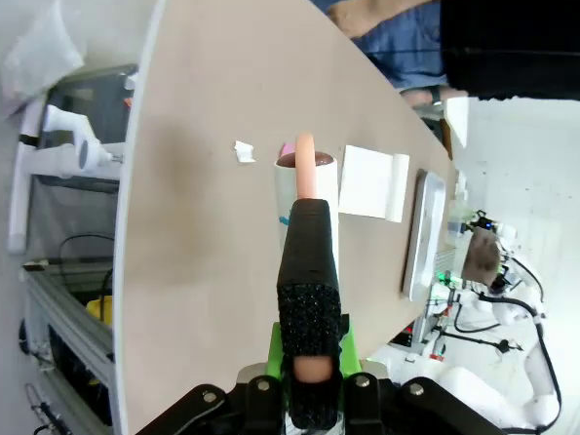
far object the pink lint roller at x=308, y=233 vs the spot at x=535, y=175: spot at x=535, y=175
the spot at x=148, y=19 range from camera (m): 1.030
range to the spot at x=247, y=325 (m): 0.388
depth of the spot at x=564, y=315 (m): 2.854
the spot at x=173, y=395 camera range (m): 0.305
